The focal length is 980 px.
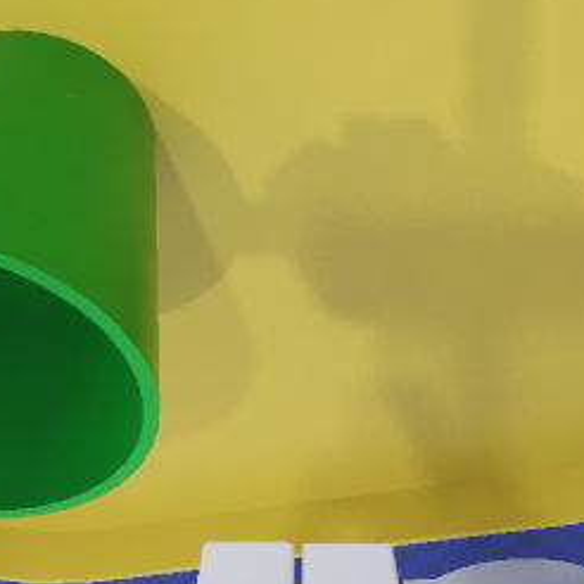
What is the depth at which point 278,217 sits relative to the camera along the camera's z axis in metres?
0.259

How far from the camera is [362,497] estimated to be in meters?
0.349

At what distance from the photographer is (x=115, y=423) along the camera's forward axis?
208mm

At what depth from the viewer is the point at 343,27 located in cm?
21.7
